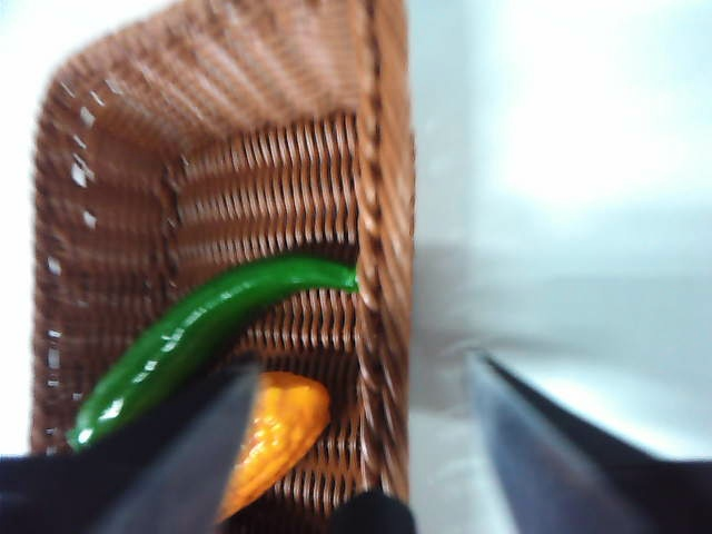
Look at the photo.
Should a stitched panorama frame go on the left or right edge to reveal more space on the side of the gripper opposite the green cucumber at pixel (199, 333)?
right

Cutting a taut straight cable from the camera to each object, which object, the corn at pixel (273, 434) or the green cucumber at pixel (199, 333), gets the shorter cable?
the corn

